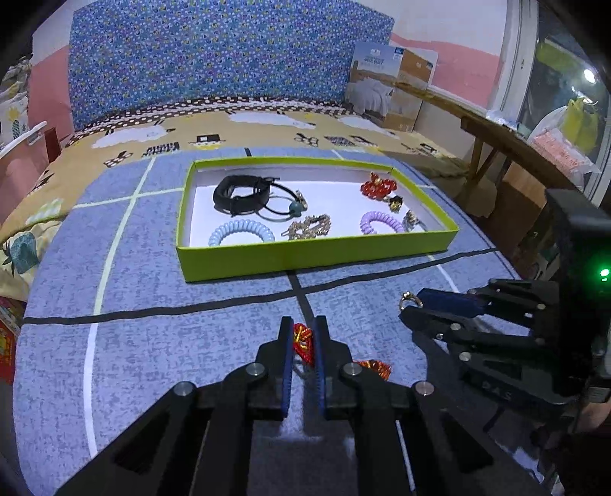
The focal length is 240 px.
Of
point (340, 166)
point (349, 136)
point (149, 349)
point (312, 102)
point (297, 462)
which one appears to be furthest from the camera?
point (312, 102)

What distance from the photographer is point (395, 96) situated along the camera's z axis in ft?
3.125

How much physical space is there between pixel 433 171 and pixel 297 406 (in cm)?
79.8

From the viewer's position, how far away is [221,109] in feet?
2.830

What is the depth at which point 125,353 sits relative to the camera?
0.109 metres

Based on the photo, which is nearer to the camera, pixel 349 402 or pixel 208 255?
pixel 349 402

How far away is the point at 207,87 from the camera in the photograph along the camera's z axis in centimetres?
92.2

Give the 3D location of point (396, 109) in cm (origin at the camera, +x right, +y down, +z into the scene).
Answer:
(52.4, -84.9, 102.9)

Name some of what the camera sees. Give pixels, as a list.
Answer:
- red beaded bracelet [304, 342]
- black band [241, 195]
- pale blue coil tie [241, 233]

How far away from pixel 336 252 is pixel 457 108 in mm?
507

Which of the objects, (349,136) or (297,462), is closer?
(297,462)

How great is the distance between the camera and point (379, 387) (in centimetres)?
6.6

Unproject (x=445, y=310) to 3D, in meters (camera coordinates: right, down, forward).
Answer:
(0.115, 0.039, 0.161)

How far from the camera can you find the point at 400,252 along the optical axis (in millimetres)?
209

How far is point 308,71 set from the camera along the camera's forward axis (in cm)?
105.1

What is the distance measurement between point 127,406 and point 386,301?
0.639 ft

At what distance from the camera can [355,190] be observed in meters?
0.297

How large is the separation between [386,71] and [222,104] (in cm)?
88.2
